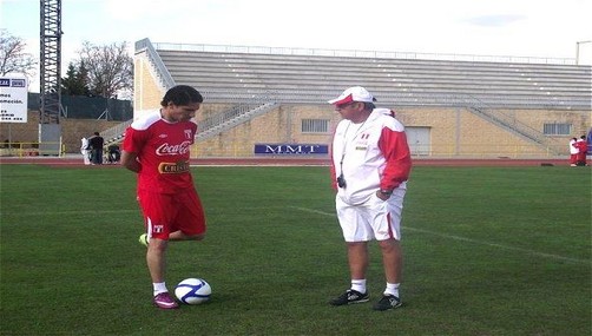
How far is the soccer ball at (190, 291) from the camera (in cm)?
727.3
